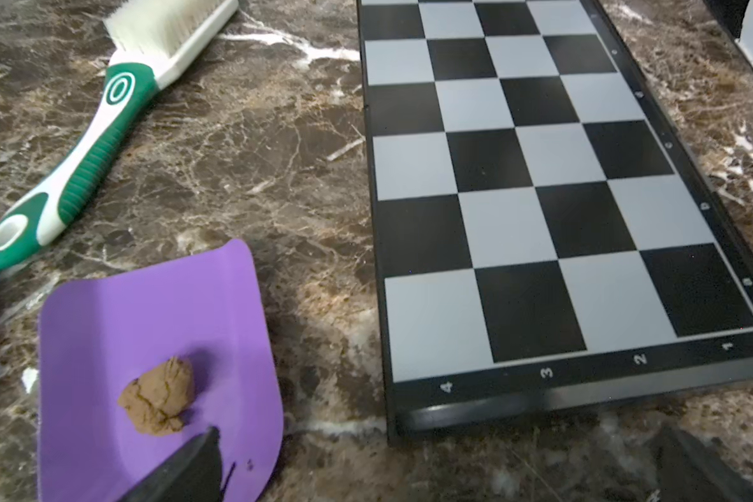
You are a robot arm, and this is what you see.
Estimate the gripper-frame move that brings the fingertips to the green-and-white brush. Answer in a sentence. The green-and-white brush is 156 mm left, 39 mm up and 146 mm forward.
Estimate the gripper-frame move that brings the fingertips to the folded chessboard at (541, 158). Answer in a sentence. The folded chessboard is 46 mm right, 22 mm up and 114 mm forward.
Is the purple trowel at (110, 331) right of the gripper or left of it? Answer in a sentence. The answer is left.
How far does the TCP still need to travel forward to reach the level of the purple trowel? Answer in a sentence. It's 49 mm.
